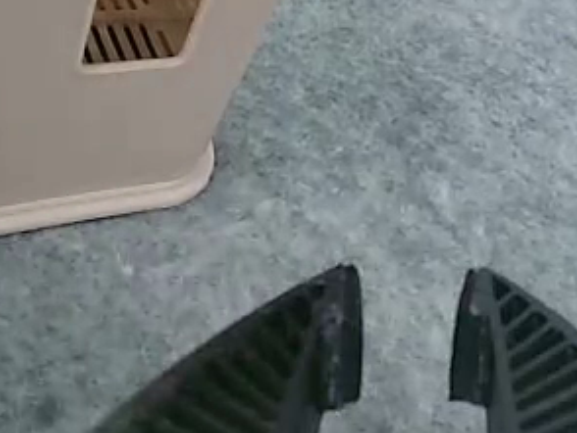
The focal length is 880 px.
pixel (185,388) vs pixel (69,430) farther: pixel (69,430)
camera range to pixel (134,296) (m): 0.216
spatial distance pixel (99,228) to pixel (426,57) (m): 0.129
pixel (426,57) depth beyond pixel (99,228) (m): 0.073
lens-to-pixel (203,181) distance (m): 0.234
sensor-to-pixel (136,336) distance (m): 0.211
